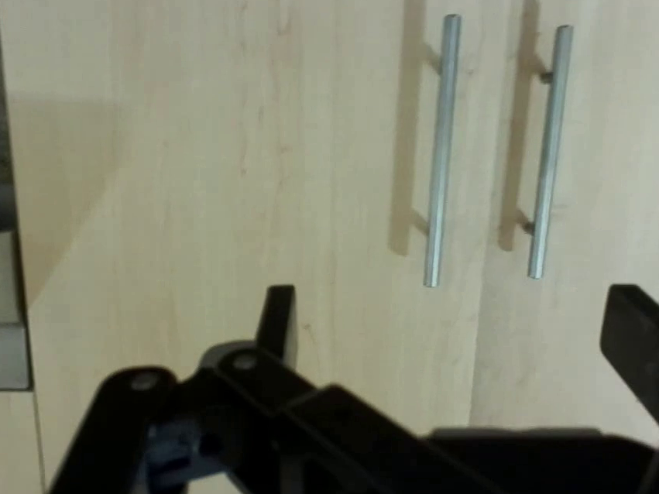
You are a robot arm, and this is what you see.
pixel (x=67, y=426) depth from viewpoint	21 inches
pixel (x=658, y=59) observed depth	18 inches
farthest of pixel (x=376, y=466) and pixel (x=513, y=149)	pixel (x=513, y=149)
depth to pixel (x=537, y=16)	18 inches
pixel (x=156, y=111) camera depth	19 inches
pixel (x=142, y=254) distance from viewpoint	20 inches
